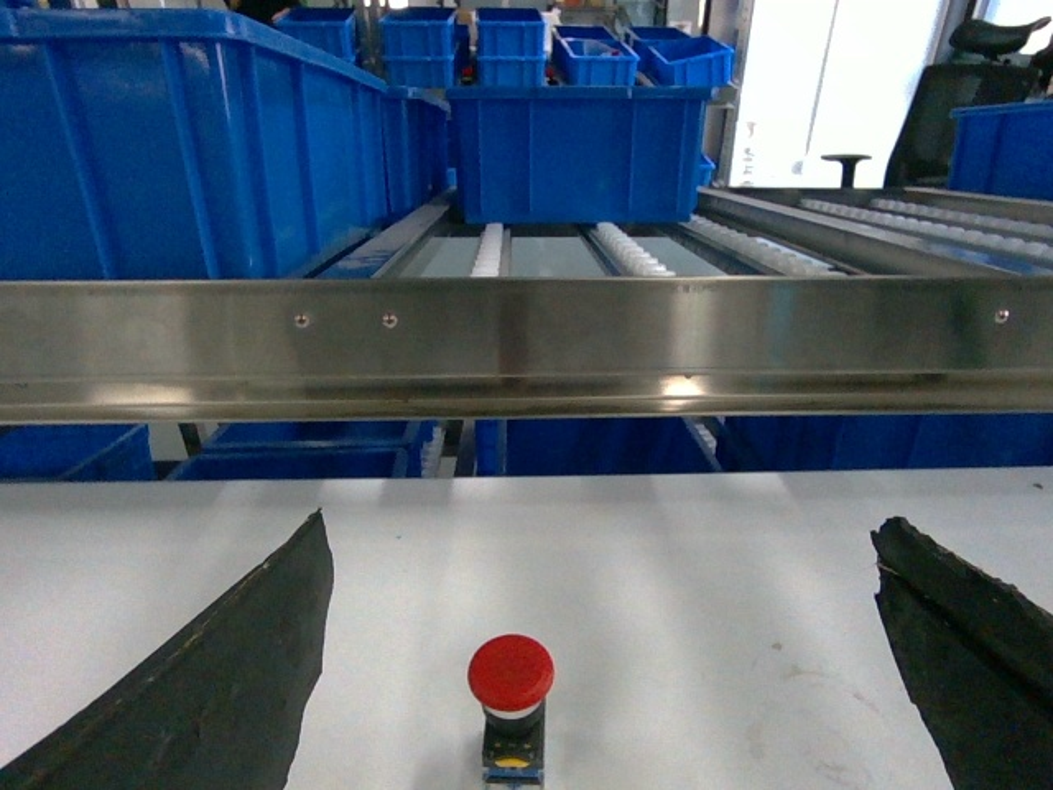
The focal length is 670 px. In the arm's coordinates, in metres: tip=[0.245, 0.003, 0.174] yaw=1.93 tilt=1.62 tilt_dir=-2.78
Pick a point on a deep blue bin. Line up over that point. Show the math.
Deep blue bin: at (181, 144)
Where the gripper would land: below the image
Offset right in the image ~ -0.219 m
Offset up in the image ~ 0.342 m
Image right, in the arm's axes = (cos(yaw), sin(yaw)) = (cos(1.93), sin(1.93)) = (-0.352, 0.936)
Image up, in the arm's axes = (-sin(yaw), cos(yaw)) = (-0.936, -0.352)
Move = offset right * image right + offset up * image up = -0.219 * (-0.352, 0.936) + 0.342 * (-0.936, -0.352) = (-0.243, -0.325) m
Goal = tip + move = (0.245, 0.003) + (-0.243, -0.325) = (0.002, -0.322) m
Length of the move = sqrt((-0.243)**2 + (-0.325)**2) = 0.406 m
Lined up already (within 0.02 m)? 0.406 >= 0.02, so no
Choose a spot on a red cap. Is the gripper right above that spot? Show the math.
Red cap: at (510, 670)
Where the gripper would land: below the image
Offset right in the image ~ -0.021 m
Offset up in the image ~ 0.127 m
Image right, in the arm's axes = (cos(yaw), sin(yaw)) = (cos(1.93), sin(1.93)) = (-0.352, 0.936)
Image up, in the arm's axes = (-sin(yaw), cos(yaw)) = (-0.936, -0.352)
Move = offset right * image right + offset up * image up = -0.021 * (-0.352, 0.936) + 0.127 * (-0.936, -0.352) = (-0.111, -0.064) m
Goal = tip + move = (0.245, 0.003) + (-0.111, -0.064) = (0.134, -0.061) m
Length of the move = sqrt((-0.111)**2 + (-0.064)**2) = 0.128 m
Lined up (within 0.02 m)? 0.128 >= 0.02, so no
